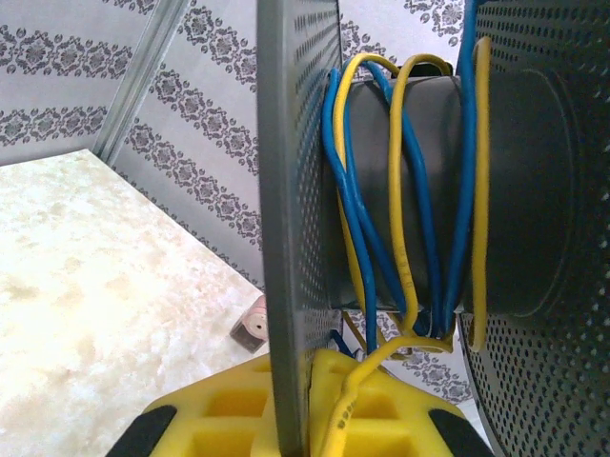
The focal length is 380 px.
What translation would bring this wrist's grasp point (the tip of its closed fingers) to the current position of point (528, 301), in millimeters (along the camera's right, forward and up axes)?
(63, 10, 15)

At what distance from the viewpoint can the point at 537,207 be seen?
3.80 inches

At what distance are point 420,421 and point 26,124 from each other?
2.489ft

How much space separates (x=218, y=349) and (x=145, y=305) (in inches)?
5.45

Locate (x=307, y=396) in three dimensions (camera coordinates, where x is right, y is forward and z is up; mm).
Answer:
(2, 66, -29)

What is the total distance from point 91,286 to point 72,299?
0.120 ft

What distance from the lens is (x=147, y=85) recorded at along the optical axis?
76.4 cm

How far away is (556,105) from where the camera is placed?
9.4cm

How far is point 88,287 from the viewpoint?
555 millimetres

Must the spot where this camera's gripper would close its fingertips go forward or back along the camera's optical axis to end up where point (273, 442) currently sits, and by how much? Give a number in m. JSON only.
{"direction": "back", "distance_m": 0.037}

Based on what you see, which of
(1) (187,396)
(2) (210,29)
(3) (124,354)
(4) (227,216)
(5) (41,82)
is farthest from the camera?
(4) (227,216)

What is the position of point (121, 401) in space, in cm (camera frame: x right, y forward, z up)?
(-22.2, 46.6, -21.3)

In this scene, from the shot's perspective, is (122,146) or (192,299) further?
(122,146)

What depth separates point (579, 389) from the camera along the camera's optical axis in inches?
3.33

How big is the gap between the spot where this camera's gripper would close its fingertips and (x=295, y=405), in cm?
3.9

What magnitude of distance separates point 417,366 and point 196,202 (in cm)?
61.4

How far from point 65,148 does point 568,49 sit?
844 mm

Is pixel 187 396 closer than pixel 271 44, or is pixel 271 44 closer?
pixel 271 44

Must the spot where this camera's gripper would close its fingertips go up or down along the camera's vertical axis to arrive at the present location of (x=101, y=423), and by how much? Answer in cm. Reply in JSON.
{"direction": "down", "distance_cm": 19.1}

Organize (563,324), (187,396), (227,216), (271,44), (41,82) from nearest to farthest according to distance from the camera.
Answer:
(271,44), (187,396), (563,324), (41,82), (227,216)

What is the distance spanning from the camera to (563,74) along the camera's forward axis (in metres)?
0.093

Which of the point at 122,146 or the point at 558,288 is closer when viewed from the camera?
the point at 558,288

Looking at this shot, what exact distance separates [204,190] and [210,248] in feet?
0.451

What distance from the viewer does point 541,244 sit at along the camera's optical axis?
0.097m

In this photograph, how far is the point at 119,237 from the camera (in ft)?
2.179

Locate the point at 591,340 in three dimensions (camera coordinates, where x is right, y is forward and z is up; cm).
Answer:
(6.5, 8.2, -2.4)

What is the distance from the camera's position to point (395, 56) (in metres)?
0.638
